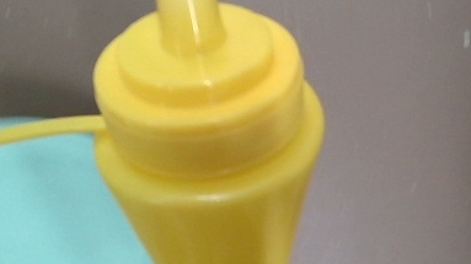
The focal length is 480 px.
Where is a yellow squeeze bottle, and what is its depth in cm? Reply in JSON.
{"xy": [209, 143], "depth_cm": 7.8}
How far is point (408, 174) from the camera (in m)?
0.361
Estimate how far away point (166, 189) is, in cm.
8.1
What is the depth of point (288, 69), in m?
0.083
